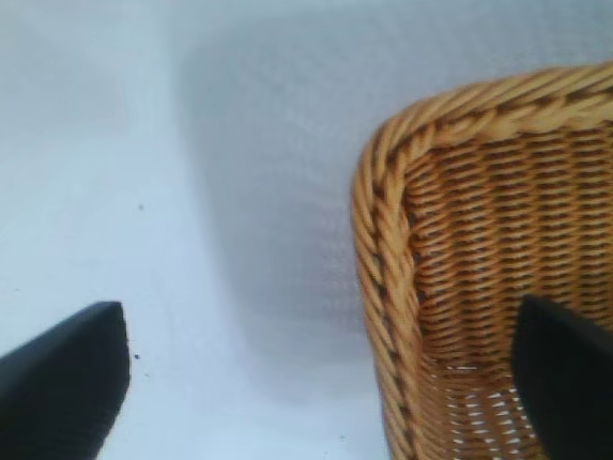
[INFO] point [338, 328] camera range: 29.9 centimetres
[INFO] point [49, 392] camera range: 9.4 centimetres
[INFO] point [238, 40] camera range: 25.2 centimetres
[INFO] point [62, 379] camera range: 9.8 centimetres
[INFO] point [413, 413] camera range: 22.2 centimetres
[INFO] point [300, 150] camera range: 26.9 centimetres
